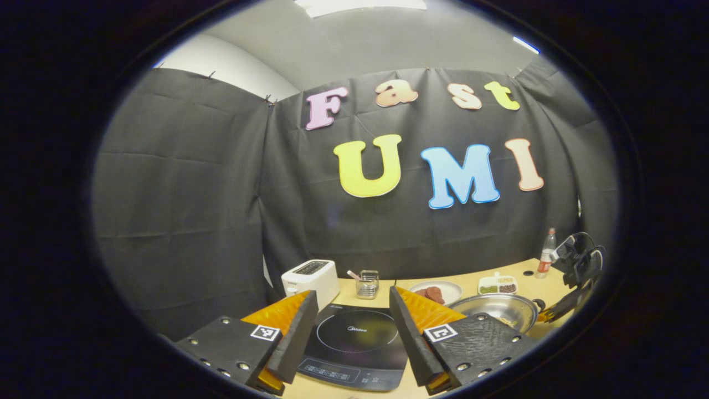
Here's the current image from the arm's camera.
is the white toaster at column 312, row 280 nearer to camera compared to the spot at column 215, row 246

Yes.

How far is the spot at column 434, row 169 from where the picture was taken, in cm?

76.6

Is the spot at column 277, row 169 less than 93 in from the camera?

Yes.

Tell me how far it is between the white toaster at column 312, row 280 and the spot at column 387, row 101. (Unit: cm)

108.5

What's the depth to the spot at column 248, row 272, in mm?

808

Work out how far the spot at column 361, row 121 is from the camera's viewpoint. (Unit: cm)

90.7

